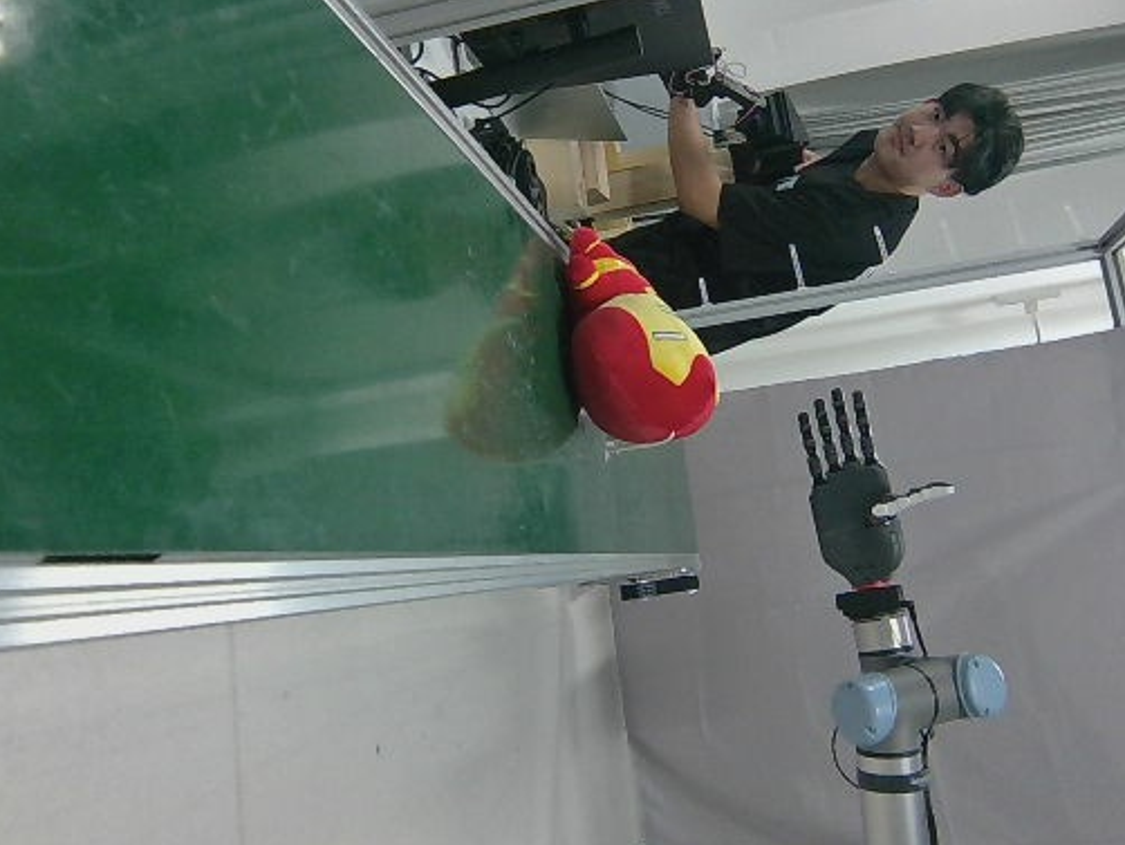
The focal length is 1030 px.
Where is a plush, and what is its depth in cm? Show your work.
Position in the image: (644, 373)
Edge pixels: (570, 295), (693, 432)
Size in the image = √((693 - 570)² + (432 - 295)²) = 184 px
Actual size ≈ 15.4 cm
Depth = focal length · actual size / size in the image = 1030 · 15.4 / 184 = 86.2 cm
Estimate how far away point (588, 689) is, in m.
1.567
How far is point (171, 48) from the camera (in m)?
0.333
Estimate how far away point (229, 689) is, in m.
0.666
